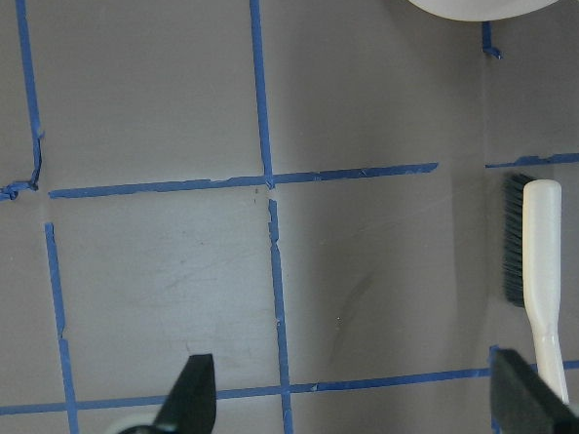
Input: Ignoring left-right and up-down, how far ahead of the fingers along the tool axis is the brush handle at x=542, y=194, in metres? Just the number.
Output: 0.299
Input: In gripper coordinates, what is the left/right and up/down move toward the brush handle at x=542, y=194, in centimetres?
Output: 21.3 right; 3.1 up
